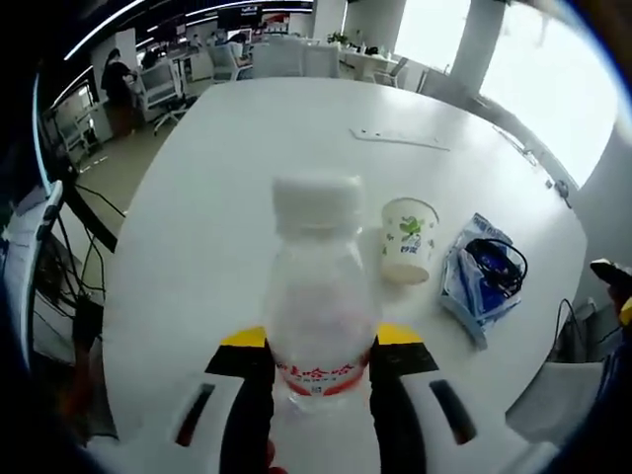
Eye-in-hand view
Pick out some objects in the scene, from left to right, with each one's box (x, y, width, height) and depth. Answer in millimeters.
white power strip: [350, 128, 100, 24]; 445 mm
office chair: [373, 57, 36, 31]; 2250 mm
white paper cup: [381, 198, 58, 86]; 206 mm
blue plastic package: [439, 213, 81, 137]; 211 mm

